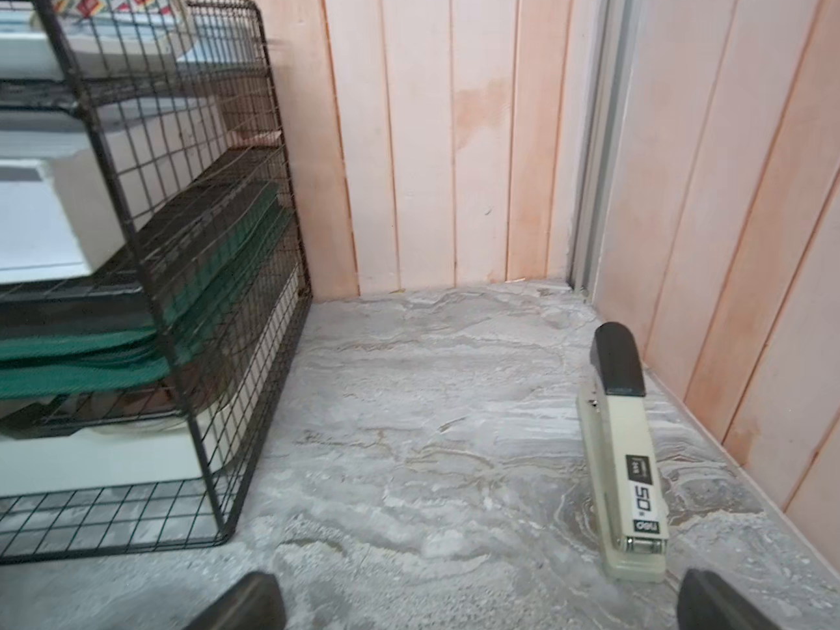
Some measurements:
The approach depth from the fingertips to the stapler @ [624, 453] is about 0.137 m.
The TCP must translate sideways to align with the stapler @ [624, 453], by 0.079 m to the right.
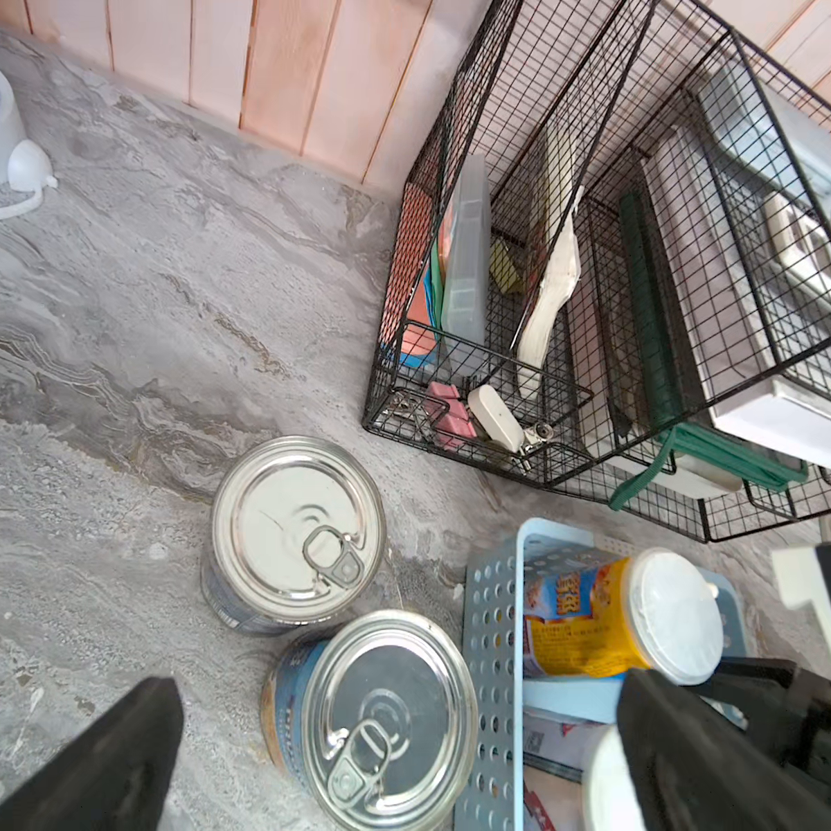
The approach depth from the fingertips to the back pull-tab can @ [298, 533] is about 0.117 m.
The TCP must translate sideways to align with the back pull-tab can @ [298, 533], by 0.049 m to the left.
